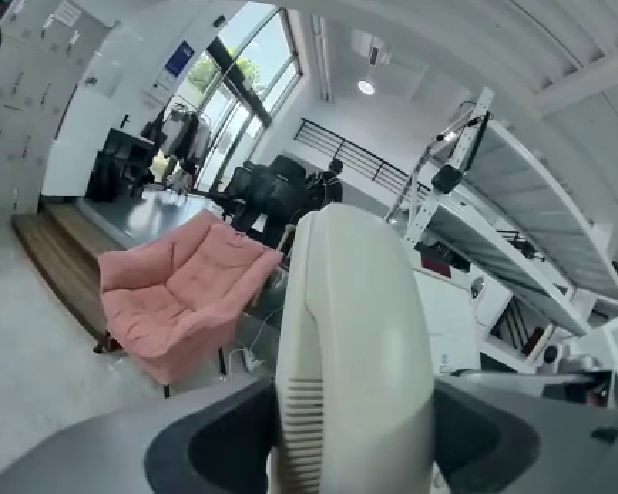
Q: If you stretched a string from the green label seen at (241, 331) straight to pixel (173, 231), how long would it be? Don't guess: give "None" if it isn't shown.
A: None
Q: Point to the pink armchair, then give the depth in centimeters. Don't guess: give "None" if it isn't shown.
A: (178, 296), 108.0 centimeters
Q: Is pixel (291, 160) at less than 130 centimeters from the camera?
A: nope
